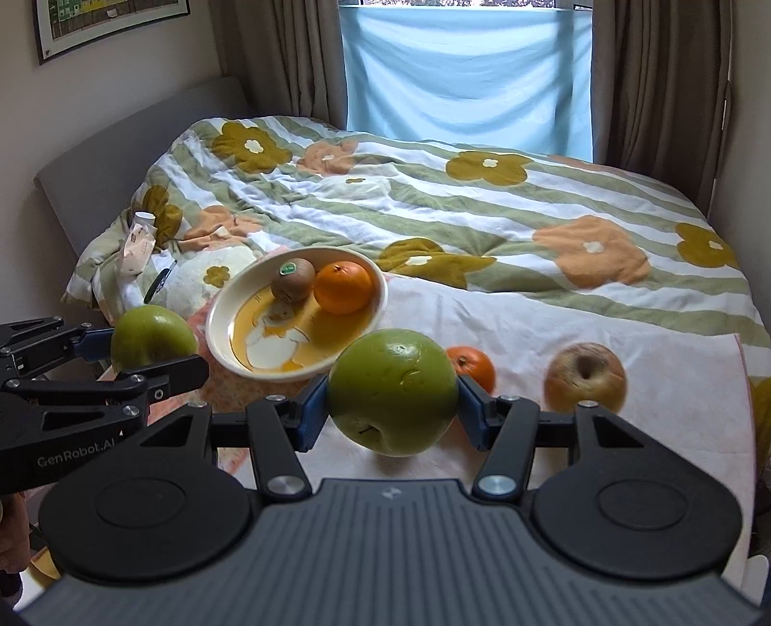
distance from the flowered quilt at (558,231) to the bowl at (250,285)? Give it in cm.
70.6 centimeters
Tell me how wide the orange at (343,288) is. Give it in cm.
6.2 centimeters
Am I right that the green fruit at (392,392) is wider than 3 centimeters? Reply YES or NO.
YES
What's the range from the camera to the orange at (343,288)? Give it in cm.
36.0 centimeters
